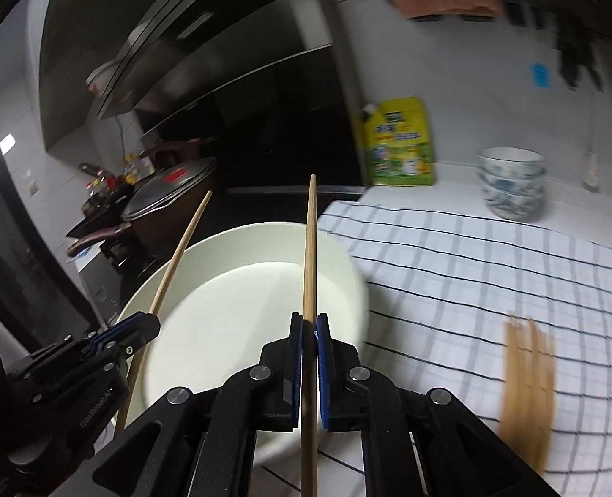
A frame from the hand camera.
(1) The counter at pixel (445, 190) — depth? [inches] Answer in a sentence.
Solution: Its depth is about 17.1 inches.
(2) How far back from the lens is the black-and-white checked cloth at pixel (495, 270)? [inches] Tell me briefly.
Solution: Maybe 10.1 inches.
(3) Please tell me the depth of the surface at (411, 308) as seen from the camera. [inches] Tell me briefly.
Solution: Roughly 10.2 inches from the viewpoint.
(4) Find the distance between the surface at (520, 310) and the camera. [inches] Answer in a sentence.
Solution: The surface at (520, 310) sits about 8.1 inches away.
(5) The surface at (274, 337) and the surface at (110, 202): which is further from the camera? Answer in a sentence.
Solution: The surface at (110, 202) is deeper.
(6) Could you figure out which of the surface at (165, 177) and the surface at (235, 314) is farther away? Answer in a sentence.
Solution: The surface at (165, 177) is the farther one.
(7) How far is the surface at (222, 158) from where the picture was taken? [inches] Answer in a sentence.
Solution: I'd estimate 26.3 inches.
